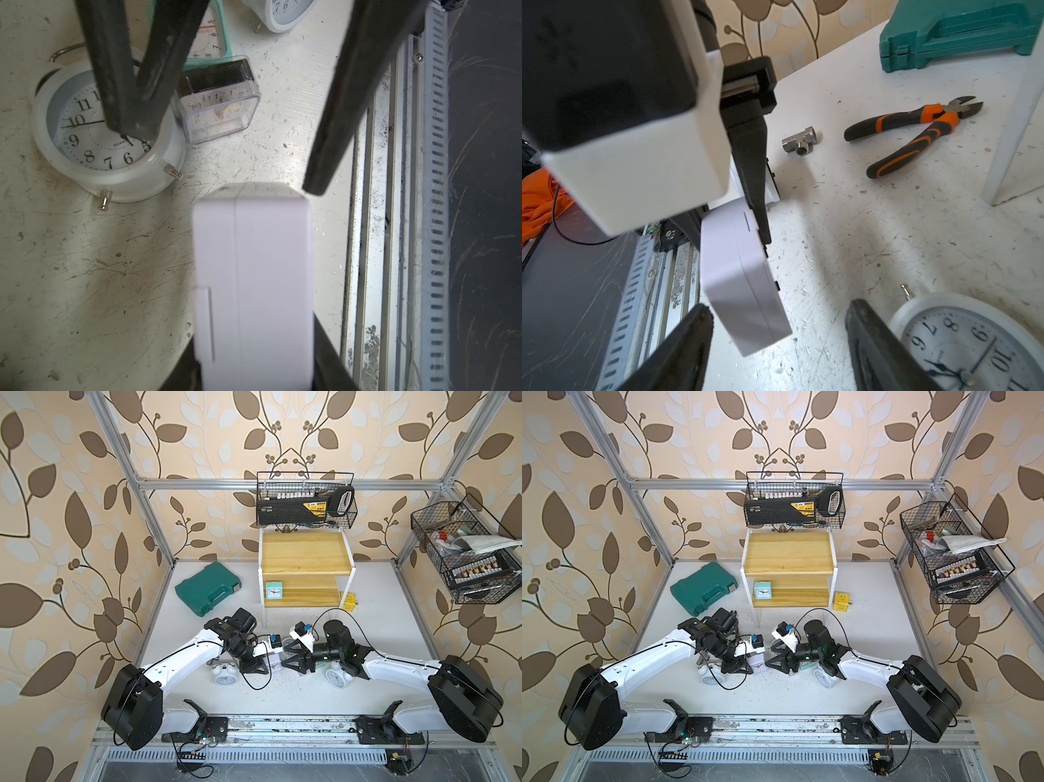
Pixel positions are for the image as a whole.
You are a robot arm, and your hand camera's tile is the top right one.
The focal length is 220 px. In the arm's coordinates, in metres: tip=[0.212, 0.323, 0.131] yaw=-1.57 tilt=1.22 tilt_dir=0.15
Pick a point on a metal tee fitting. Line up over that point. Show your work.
Metal tee fitting: pixel (801, 140)
Where the gripper would land: (777, 316)
Error right in the picture ≈ -0.002 m
Error up in the picture ≈ 0.244 m
Picture right, in the arm's axes = (cos(yaw), sin(yaw)) = (cos(-1.57), sin(-1.57)) = (0.001, -1.000)
Picture up, in the arm's axes = (-sin(yaw), cos(yaw)) = (1.000, 0.001)
Move = error right × picture right + error up × picture up = -0.002 × (0.001, -1.000) + 0.244 × (1.000, 0.001) = (0.244, 0.002) m
New position = tip + move = (0.212, 0.323) + (0.244, 0.002) = (0.456, 0.325) m
Distance to move = √(0.244² + 0.002²) = 0.244 m
Lined up before the move (within 0.02 m)? 0.244 ≥ 0.02, so no
